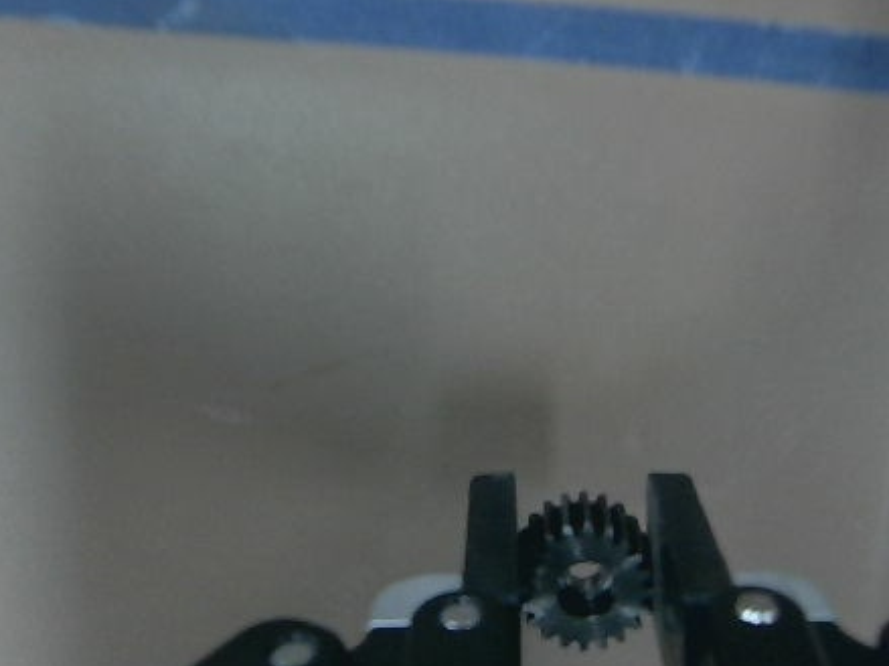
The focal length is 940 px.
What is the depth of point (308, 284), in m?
0.170
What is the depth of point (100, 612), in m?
0.180
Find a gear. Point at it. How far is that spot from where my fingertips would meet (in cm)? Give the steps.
Where the fingertips would meet: pixel (580, 532), depth ≈ 16.0 cm
Gear: pixel (586, 547), depth ≈ 13.4 cm
Ahead = object depth − fingertip depth = 13.4 − 16.0 = -2.6 cm
Right of the fingertips ≈ -0.1 cm
Down from the fingertips ≈ -0.7 cm
Total distance = √(ahead² + right² + down²) = √((-2.6)² + (-0.1)² + (-0.7)²) = 2.7 cm
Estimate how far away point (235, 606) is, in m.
0.180
